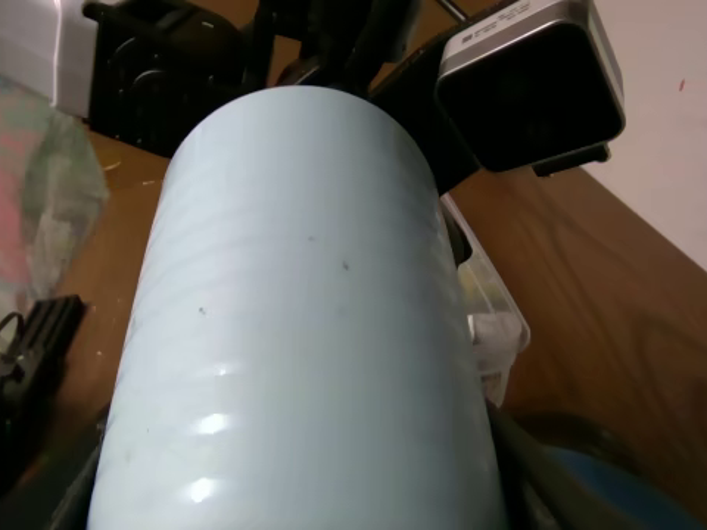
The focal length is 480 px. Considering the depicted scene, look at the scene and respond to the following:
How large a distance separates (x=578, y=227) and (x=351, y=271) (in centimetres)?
63.0

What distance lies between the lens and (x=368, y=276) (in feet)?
0.26

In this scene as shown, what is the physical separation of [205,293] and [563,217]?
25.97 inches

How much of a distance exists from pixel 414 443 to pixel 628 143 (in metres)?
0.70

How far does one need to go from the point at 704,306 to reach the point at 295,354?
0.57m

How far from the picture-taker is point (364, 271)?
3.14 inches

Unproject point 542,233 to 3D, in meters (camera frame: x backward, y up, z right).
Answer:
(-0.638, 0.041, 0.240)

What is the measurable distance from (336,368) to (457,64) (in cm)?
10.9

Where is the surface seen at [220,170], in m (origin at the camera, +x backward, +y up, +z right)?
(-0.094, 0.019, -0.027)

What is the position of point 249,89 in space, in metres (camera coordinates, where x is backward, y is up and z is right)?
(-0.212, 0.080, -0.047)

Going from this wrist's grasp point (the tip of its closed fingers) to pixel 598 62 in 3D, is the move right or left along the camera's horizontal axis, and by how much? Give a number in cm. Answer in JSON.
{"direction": "right", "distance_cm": 7.4}

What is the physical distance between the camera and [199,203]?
91mm

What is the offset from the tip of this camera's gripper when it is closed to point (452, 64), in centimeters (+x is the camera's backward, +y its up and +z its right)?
(-5.1, 9.4, 3.9)

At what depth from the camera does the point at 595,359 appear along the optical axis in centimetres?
47.1

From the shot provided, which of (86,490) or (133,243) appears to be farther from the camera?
(133,243)

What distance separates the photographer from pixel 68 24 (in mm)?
183

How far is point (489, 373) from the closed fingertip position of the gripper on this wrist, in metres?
0.33

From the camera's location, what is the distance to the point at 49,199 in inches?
36.06

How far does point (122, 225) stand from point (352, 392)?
2.684 ft

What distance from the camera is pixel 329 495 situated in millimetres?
58

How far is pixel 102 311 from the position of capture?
60.3 cm

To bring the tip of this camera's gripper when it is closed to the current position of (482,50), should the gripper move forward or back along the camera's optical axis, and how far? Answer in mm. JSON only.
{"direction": "forward", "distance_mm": 45}

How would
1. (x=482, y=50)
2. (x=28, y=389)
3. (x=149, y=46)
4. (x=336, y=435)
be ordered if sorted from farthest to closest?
1. (x=28, y=389)
2. (x=149, y=46)
3. (x=482, y=50)
4. (x=336, y=435)

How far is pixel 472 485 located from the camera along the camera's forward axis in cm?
6.9

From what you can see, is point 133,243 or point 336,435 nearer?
point 336,435

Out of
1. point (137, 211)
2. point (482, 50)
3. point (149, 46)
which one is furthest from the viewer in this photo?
point (137, 211)

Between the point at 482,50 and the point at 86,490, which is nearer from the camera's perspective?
the point at 86,490
